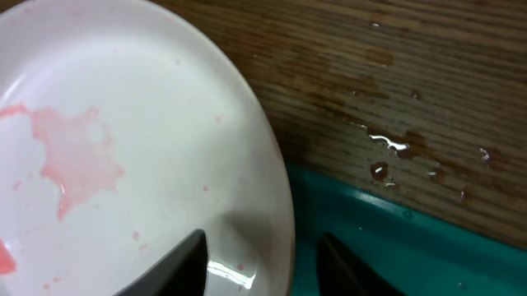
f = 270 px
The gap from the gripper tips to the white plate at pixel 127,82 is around 0.099 m.
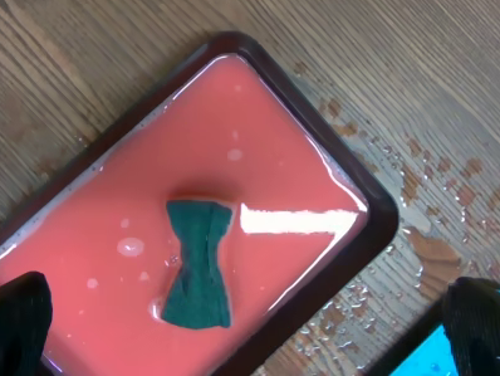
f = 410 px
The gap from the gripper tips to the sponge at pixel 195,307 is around 0.202 m.
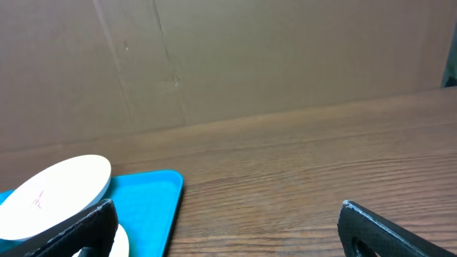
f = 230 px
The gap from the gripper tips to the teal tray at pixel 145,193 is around 0.355 m.
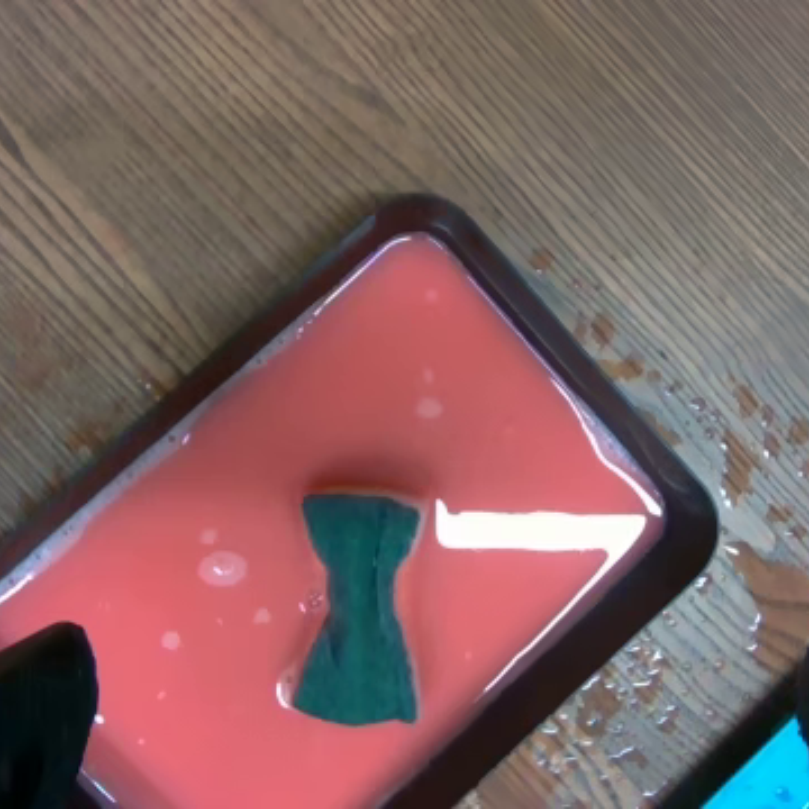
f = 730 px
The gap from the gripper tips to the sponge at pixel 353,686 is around 0.202 m.
